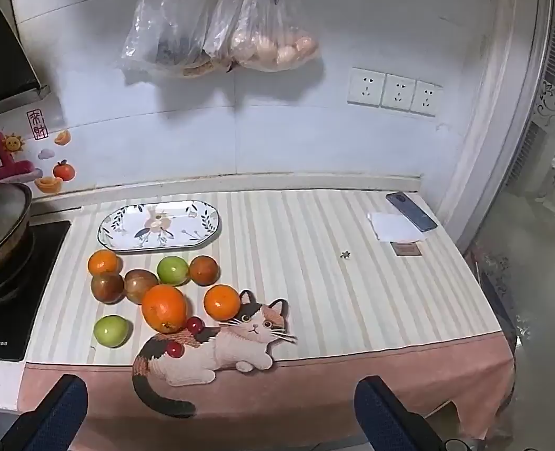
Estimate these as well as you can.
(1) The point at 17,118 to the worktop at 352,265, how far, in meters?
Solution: My estimate is 0.844 meters.
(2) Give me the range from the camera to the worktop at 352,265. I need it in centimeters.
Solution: 67.1 centimeters or so.
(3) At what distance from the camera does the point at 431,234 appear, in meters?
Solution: The depth is 0.790 meters.
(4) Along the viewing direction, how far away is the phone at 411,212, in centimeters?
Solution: It's about 84.0 centimeters away.
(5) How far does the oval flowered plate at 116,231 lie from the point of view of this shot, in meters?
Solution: Depth: 0.672 meters.
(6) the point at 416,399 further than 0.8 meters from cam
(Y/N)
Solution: N
